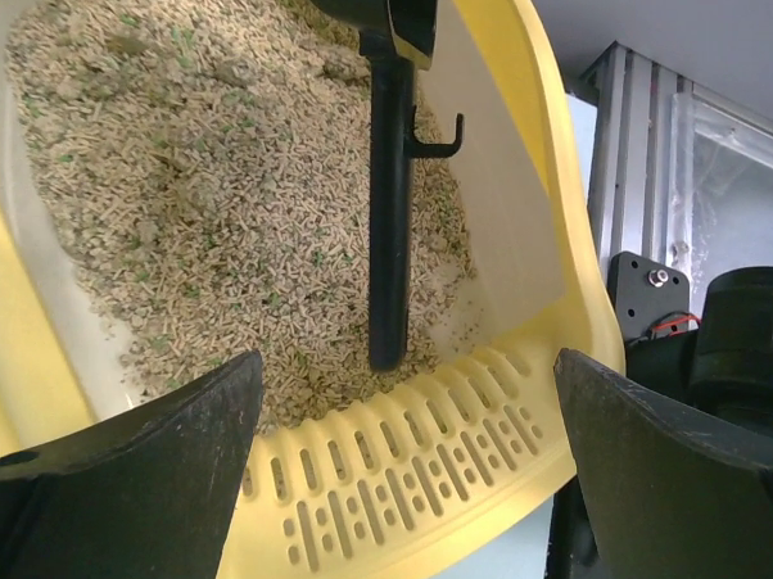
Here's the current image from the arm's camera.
Compared with the jaws, is the litter box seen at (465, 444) on the left or the right?
Right
Is the black slotted scoop within a radius of 20 cm around the gripper fingertips?
Yes
Project the fingertip-to-litter box vector onto the approach axis: how long is it? (in centimetres)
About 0.8 cm
